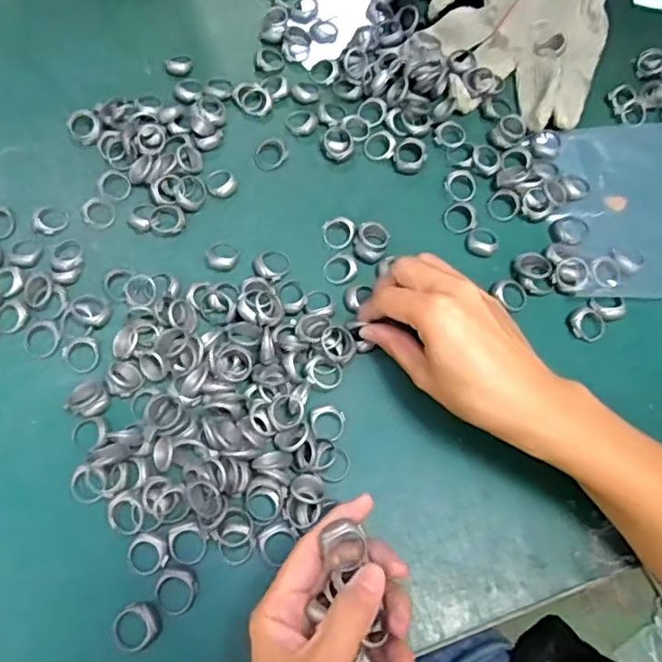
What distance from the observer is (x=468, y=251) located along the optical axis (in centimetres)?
43.2

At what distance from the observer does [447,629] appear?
0.338m

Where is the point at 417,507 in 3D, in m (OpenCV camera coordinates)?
(0.050, 0.105, 0.365)

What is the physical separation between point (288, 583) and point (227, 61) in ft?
1.297

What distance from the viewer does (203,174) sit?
0.441 m

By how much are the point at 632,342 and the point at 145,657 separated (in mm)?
354

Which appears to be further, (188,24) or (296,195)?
(188,24)

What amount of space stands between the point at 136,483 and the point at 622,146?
429 millimetres

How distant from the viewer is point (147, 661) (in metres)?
0.324

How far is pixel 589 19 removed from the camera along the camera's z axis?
1.732 ft

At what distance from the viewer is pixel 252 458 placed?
13.82 inches

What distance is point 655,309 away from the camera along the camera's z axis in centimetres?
41.8

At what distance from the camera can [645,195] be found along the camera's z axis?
46.4 centimetres

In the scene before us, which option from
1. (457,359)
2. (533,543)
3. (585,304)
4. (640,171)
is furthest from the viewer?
(640,171)

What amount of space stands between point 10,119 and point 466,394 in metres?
0.400

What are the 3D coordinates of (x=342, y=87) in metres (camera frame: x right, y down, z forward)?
(0.008, -0.193, 0.483)

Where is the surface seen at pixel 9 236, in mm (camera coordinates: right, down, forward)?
(-226, -66, 411)

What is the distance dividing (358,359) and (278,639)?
172 millimetres

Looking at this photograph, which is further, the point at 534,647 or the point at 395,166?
the point at 534,647

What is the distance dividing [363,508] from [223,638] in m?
0.116

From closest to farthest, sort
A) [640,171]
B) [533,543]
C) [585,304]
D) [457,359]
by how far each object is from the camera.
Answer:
1. [457,359]
2. [533,543]
3. [585,304]
4. [640,171]

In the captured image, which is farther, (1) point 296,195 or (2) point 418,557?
(1) point 296,195

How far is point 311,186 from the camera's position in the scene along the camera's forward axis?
449 millimetres
